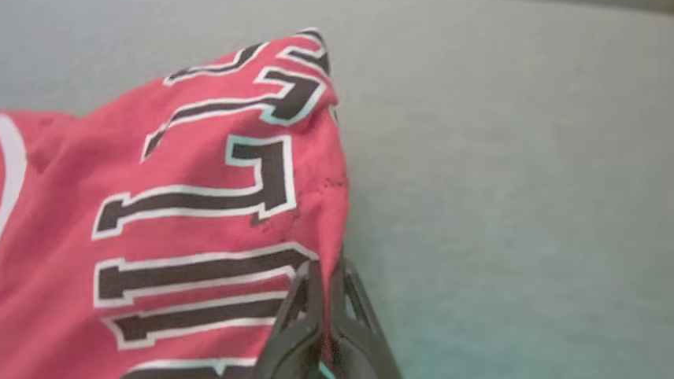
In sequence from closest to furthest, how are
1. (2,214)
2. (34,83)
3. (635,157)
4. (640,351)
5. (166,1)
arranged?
(640,351) < (2,214) < (635,157) < (34,83) < (166,1)

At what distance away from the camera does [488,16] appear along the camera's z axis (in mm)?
279

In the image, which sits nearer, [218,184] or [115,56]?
[218,184]

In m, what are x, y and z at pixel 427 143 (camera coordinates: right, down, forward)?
(0.043, -0.022, 0.192)

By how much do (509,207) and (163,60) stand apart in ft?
0.792

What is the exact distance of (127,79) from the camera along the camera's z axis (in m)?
0.264

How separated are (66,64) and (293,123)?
0.830 ft

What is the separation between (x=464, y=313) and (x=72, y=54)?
1.099ft

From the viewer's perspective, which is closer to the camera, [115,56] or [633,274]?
[633,274]

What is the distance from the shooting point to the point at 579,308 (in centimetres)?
13.2

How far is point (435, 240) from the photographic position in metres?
0.155

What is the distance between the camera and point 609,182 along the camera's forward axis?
16.8 centimetres

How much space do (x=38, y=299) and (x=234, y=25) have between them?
24.9 cm

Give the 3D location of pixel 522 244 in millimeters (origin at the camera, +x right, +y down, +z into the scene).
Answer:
(72, 21, 150)

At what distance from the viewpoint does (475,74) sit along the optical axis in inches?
9.05

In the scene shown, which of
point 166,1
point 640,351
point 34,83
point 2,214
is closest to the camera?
point 640,351

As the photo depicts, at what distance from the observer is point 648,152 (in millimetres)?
178

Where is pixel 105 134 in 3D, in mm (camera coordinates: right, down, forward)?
(-94, -22, 156)

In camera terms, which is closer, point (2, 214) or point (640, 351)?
point (640, 351)

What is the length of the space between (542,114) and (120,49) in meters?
0.290

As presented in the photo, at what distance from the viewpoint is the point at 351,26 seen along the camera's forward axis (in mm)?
284

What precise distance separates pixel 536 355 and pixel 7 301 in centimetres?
18.2

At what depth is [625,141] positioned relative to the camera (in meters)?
0.184
